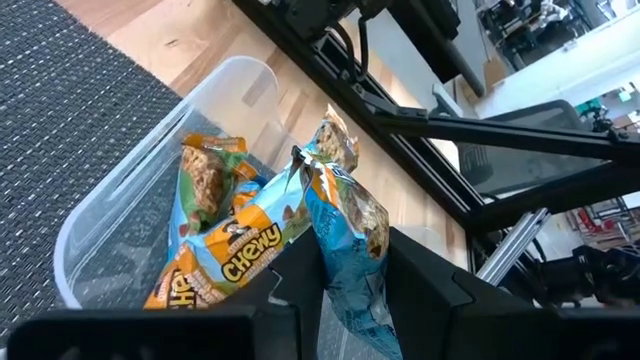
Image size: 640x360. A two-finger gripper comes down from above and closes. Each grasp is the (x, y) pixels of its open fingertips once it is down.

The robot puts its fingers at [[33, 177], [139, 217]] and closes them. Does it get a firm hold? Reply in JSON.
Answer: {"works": true}

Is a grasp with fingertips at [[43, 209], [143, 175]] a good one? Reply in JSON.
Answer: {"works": false, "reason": "slips"}

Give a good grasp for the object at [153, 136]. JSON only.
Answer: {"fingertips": [[47, 164], [143, 213]]}

